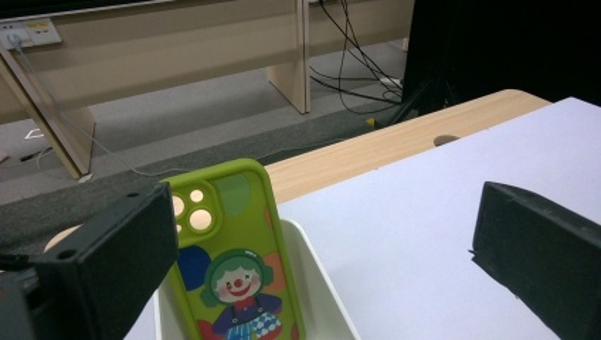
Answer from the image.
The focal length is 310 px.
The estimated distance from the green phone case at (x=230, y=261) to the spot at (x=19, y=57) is one hundred forty centimetres.
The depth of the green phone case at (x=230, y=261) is twenty centimetres.
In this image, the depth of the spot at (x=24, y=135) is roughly one hundred seventy-five centimetres.
